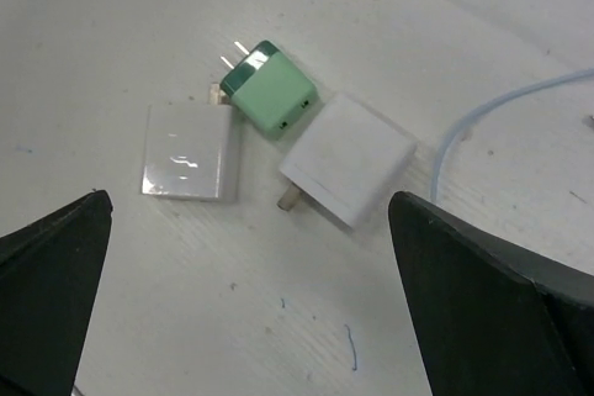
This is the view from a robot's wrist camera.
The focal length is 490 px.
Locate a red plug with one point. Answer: red plug not visible
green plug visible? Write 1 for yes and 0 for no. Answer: 1
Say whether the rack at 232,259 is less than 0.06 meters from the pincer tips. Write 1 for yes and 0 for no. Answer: rack not visible
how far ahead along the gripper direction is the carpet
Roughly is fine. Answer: not in view
